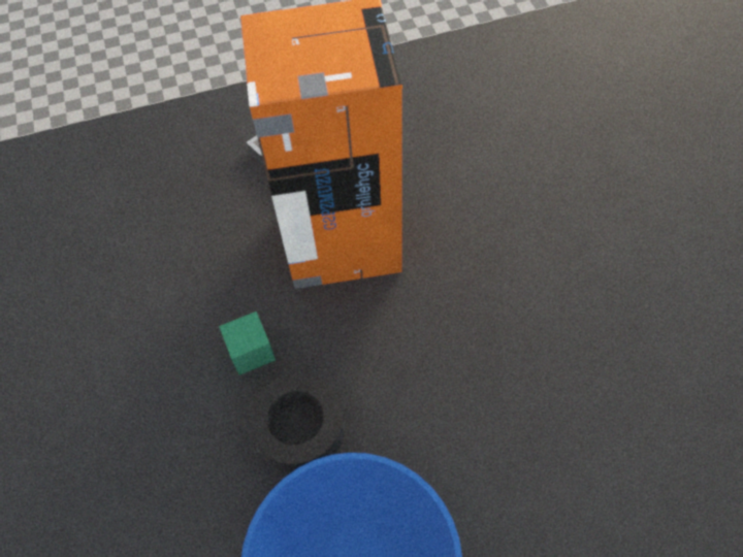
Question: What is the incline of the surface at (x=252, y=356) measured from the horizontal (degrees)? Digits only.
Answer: 89

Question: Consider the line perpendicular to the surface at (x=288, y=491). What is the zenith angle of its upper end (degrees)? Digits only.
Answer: 66

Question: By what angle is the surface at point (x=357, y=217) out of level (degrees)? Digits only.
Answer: 90

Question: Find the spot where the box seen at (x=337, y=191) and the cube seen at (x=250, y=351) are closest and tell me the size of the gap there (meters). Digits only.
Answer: 0.035

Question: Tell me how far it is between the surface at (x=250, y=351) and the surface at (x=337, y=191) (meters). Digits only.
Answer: 0.109

